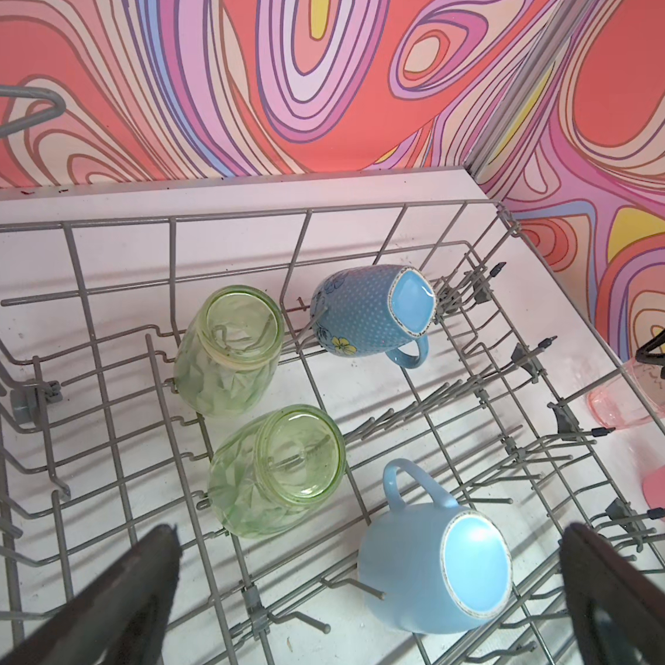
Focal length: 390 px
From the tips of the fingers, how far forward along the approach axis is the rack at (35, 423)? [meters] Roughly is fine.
about 0.19 m
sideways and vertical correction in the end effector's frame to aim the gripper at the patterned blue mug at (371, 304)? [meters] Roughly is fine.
right by 0.01 m / down by 0.04 m
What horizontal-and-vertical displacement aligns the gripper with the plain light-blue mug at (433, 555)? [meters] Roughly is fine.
right by 0.04 m / down by 0.15 m
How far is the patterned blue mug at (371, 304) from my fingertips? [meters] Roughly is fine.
about 0.23 m
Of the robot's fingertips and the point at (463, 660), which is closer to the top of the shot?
the robot's fingertips
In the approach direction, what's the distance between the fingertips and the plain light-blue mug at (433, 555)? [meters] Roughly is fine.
about 0.10 m
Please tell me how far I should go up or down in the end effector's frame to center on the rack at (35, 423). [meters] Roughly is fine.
down by 0.12 m
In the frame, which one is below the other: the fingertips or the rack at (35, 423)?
the fingertips
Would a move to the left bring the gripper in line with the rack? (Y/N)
Y
